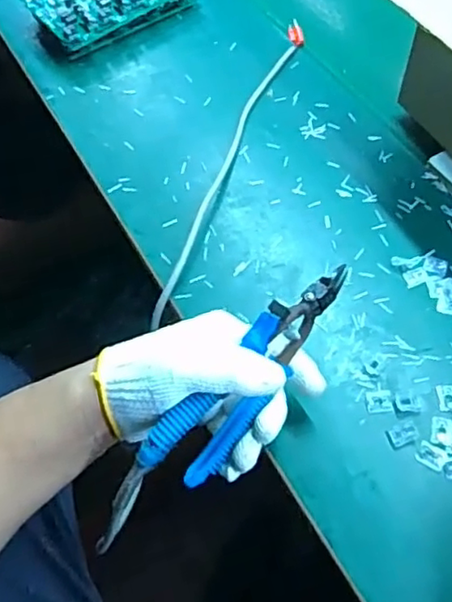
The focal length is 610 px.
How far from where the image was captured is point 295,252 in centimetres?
56.8

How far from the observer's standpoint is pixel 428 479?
1.535 feet

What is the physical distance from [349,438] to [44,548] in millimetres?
256

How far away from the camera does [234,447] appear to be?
0.45m

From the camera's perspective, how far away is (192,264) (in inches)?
22.33

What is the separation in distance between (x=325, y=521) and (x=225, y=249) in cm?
24.3

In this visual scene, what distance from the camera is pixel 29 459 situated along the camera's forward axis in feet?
1.45

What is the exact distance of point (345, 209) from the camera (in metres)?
0.58

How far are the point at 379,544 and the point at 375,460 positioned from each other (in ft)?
0.18

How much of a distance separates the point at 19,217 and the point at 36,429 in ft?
0.96

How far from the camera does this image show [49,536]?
0.55 meters

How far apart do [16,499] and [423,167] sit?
458mm

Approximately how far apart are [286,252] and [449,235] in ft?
0.51

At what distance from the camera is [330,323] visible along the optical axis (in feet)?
1.75

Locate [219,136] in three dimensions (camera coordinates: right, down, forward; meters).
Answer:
(-0.004, -0.179, 0.637)

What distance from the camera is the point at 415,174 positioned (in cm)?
60.2

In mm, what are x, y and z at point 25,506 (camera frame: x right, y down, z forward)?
(-129, 130, 453)

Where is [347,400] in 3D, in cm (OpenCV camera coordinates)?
(10.0, 7.5, 49.9)
